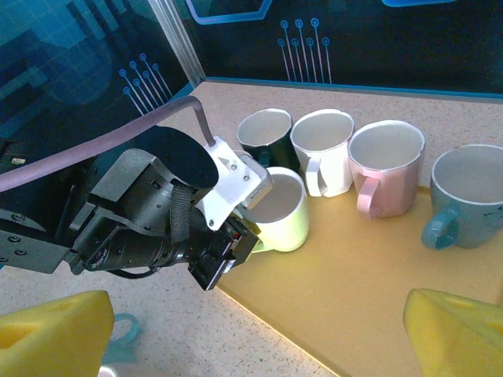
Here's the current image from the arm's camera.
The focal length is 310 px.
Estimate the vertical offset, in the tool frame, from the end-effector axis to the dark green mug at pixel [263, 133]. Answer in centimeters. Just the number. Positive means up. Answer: -5
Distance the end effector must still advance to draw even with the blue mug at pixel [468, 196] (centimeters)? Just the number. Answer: 21
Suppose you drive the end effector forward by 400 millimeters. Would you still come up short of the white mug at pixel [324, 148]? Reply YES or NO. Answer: NO
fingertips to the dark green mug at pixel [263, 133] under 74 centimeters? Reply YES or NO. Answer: YES
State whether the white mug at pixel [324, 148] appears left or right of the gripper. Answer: right
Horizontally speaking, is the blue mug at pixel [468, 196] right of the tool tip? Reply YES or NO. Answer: YES
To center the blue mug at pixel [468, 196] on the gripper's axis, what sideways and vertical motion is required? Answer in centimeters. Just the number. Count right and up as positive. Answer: [22, -7]
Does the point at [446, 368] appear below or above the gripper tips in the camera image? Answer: below
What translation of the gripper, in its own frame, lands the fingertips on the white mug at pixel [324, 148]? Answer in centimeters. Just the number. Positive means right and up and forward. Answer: [9, -6, 33]
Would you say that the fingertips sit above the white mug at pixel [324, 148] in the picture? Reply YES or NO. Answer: NO
